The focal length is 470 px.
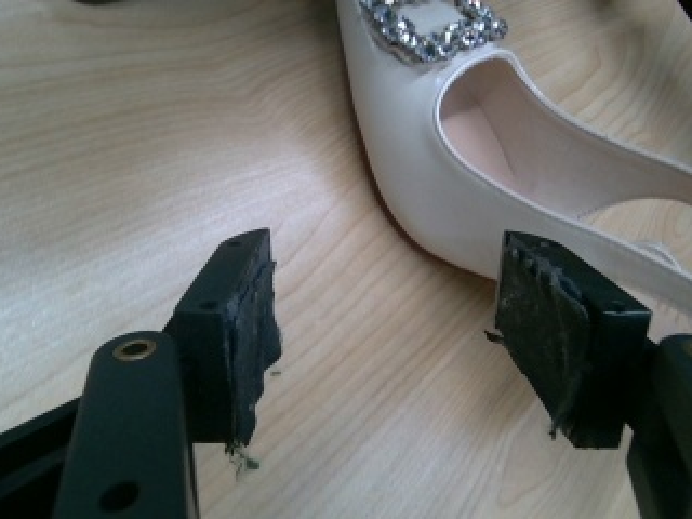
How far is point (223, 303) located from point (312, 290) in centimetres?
9.2

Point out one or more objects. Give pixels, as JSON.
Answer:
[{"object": "pump", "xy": [487, 163]}]

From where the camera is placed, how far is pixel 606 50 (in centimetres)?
33.6

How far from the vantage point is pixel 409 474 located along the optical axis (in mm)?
159

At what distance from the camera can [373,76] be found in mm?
176

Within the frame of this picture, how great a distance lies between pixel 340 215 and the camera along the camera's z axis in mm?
179

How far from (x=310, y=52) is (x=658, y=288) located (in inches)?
6.09

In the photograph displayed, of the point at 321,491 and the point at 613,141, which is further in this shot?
the point at 613,141

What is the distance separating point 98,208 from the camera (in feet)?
0.45

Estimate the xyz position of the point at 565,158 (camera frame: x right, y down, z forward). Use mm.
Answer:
(90, -41, 192)

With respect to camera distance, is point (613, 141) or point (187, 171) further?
point (613, 141)

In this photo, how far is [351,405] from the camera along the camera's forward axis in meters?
0.16

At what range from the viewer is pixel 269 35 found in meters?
0.19

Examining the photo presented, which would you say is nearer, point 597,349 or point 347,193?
point 597,349

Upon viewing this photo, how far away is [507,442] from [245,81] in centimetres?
17.2

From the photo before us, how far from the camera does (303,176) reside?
0.579 feet

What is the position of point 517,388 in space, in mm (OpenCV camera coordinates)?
(71, 53, 194)
